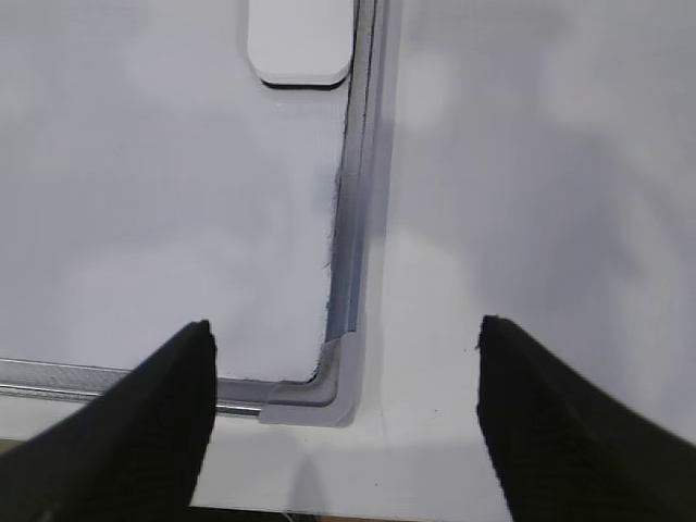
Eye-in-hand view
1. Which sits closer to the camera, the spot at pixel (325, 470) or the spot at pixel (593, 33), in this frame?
The spot at pixel (325, 470)
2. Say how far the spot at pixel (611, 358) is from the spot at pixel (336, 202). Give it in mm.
Roughly 179 millimetres
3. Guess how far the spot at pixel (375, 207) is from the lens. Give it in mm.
Roughly 325 millimetres
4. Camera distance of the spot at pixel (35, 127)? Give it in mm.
Roughly 336 millimetres
